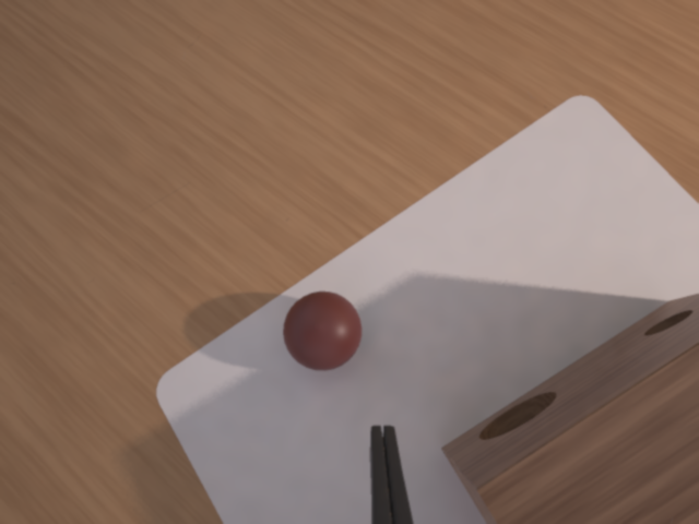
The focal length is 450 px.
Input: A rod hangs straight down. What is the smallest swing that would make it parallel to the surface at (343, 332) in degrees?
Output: 52
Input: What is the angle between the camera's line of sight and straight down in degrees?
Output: 15
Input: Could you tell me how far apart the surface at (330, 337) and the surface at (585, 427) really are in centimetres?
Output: 10.2
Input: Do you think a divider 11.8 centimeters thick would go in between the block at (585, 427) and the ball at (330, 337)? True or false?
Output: false
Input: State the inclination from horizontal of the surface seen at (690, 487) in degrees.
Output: 0
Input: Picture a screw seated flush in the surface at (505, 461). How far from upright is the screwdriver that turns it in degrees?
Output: 90
